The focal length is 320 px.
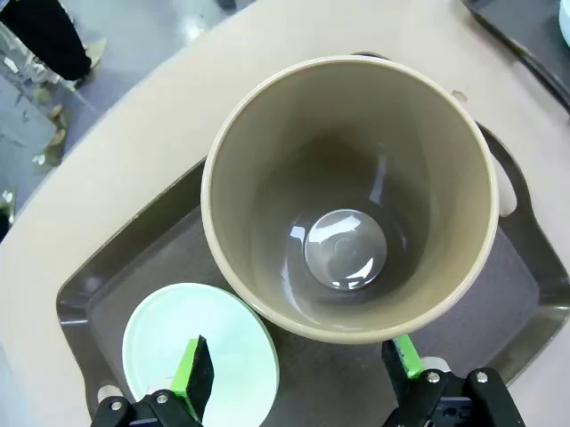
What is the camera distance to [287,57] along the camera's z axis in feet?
0.959

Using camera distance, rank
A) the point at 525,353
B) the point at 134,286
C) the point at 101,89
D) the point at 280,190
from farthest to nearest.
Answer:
the point at 101,89 > the point at 134,286 > the point at 525,353 > the point at 280,190

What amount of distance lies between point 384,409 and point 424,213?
16.6cm

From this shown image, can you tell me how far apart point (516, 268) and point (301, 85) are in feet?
0.754

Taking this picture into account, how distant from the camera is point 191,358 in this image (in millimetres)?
121

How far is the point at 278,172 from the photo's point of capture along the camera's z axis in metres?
0.139

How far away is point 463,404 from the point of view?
0.277ft

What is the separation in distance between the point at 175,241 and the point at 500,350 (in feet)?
0.939

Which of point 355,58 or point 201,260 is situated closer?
point 355,58

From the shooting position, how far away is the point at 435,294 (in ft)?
0.289

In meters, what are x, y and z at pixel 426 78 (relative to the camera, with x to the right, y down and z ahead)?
(0.045, -0.045, 0.089)

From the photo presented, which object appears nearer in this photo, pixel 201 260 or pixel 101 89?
pixel 201 260

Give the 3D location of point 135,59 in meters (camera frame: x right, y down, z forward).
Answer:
(-0.904, -0.979, 1.668)

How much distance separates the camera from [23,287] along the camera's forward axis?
0.300 meters

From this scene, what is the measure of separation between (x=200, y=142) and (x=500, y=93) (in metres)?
0.294

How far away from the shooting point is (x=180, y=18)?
5.543 ft

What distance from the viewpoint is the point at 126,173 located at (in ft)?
0.976

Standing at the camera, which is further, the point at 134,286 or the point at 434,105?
the point at 134,286

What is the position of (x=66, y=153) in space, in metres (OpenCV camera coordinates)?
(-1.252, -0.378, 1.545)

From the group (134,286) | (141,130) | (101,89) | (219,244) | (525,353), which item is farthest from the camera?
(101,89)

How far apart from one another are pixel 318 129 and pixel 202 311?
0.154 m

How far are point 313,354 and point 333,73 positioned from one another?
199mm

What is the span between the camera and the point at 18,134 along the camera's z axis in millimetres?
1209
